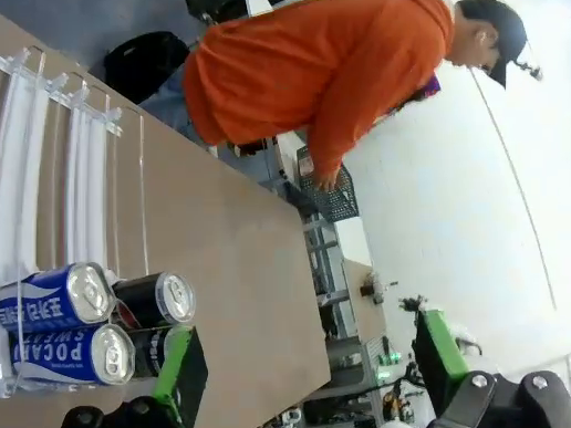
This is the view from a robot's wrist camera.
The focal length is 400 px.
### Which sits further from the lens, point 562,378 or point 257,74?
Point 562,378

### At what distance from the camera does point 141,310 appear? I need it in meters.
0.378 metres

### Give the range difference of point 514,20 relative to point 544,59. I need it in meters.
-2.965 metres

